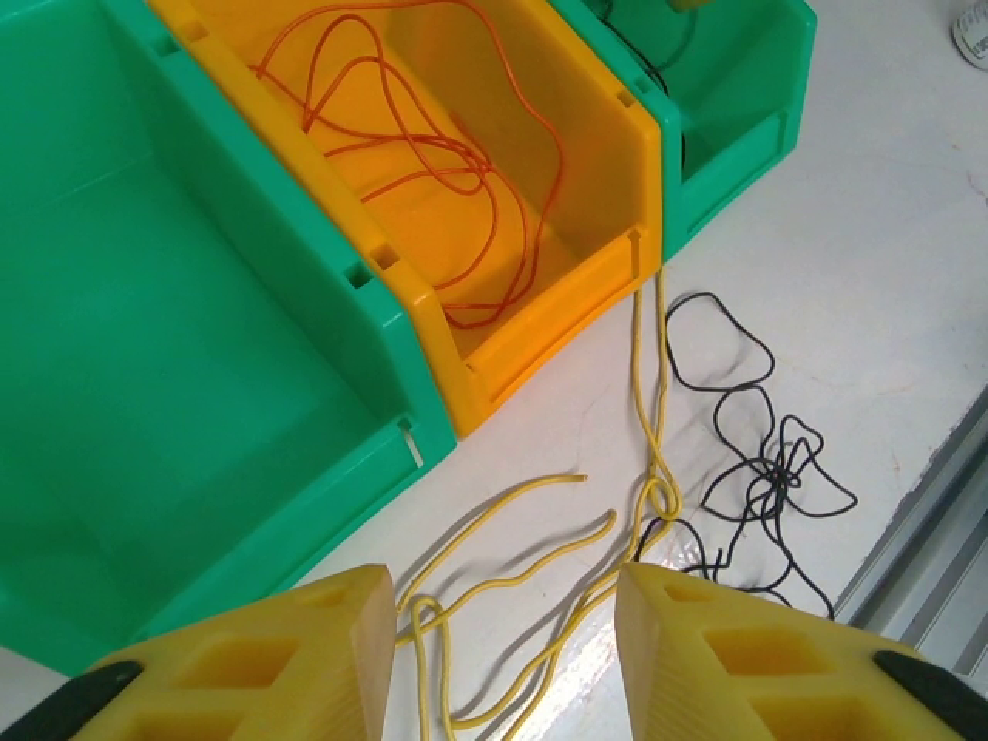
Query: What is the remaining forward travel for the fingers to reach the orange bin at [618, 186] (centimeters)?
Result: 17.9 centimeters
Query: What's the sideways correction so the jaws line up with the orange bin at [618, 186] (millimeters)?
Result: right: 46 millimeters
